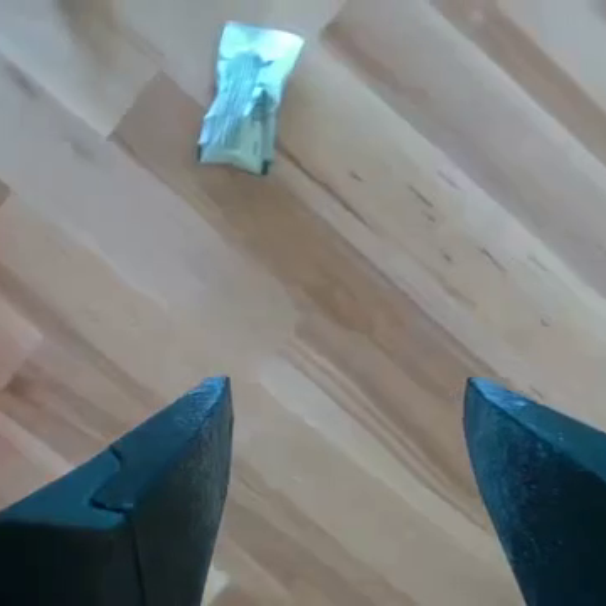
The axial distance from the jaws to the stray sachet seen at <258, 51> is 0.16 m.
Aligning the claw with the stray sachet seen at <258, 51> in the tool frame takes 0.03 m to the left and 0.08 m up.
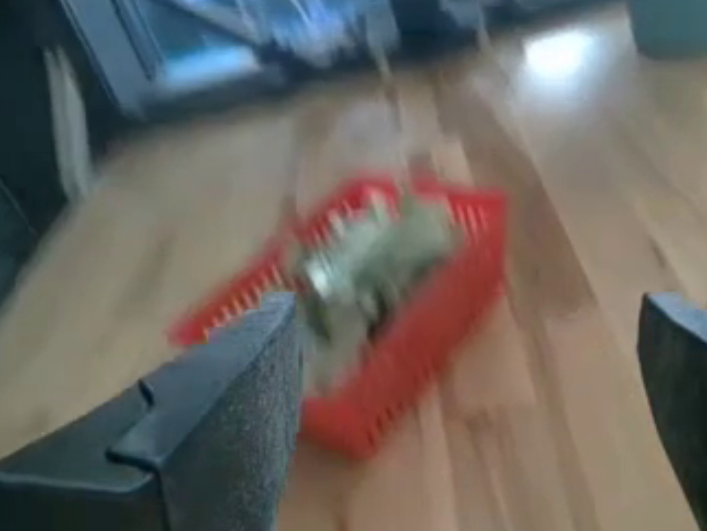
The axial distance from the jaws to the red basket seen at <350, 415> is 0.15 m.
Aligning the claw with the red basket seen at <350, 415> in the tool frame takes 0.04 m to the left and 0.13 m down.
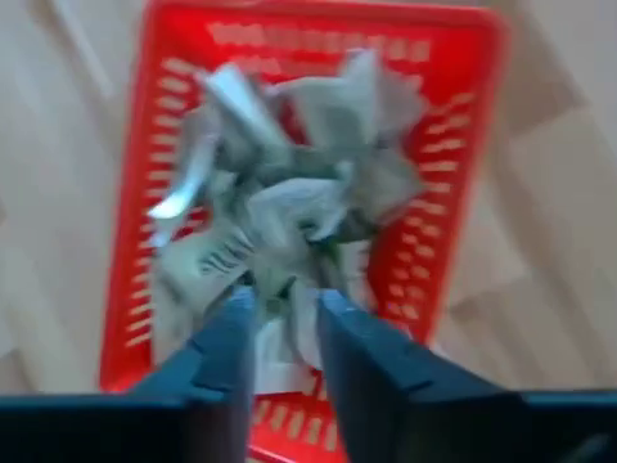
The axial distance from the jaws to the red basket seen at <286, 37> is 0.06 m.
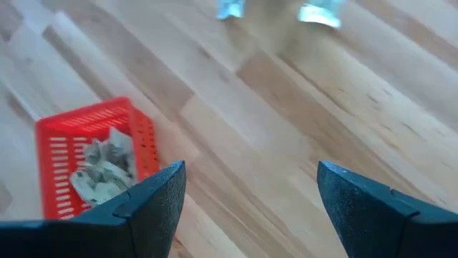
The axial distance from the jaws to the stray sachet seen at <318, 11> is 0.16 m.
